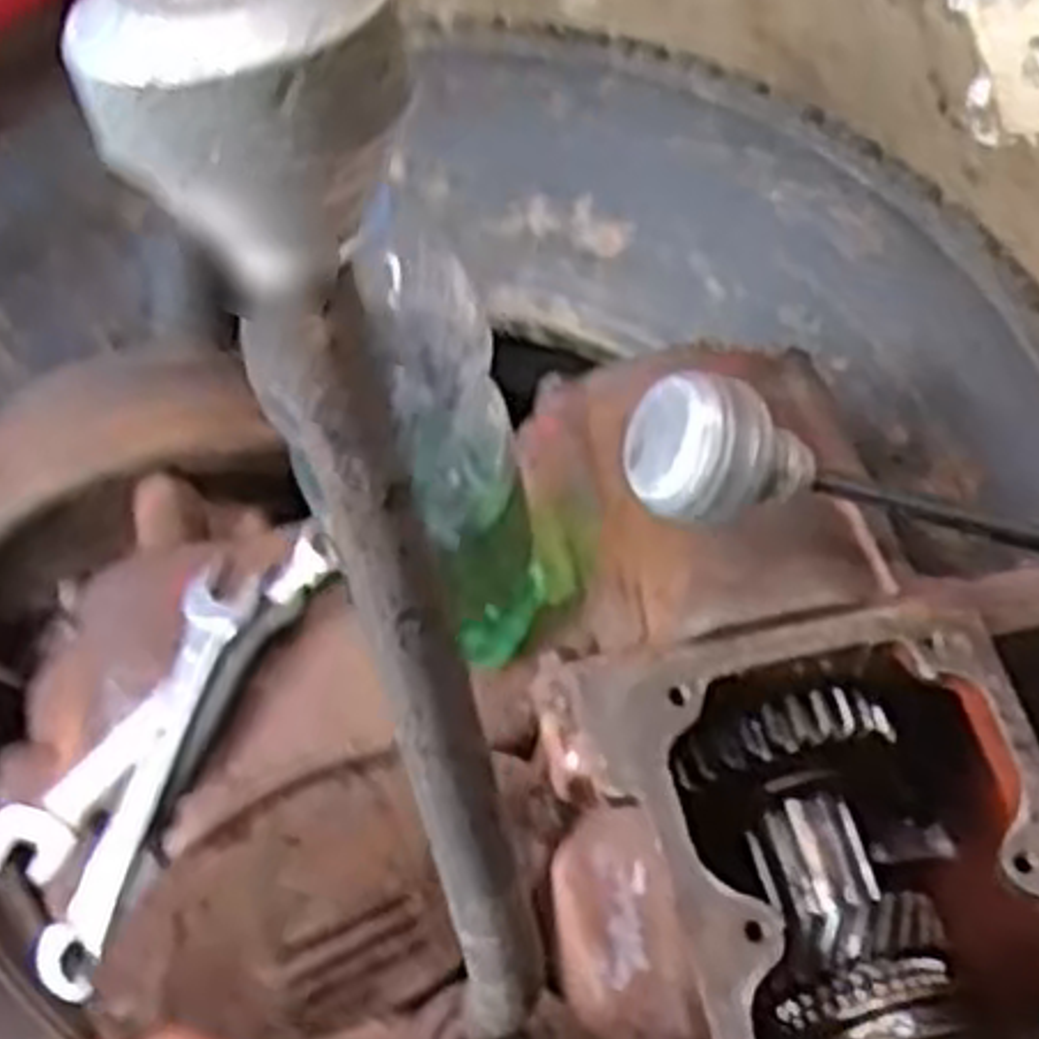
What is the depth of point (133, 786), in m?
0.538
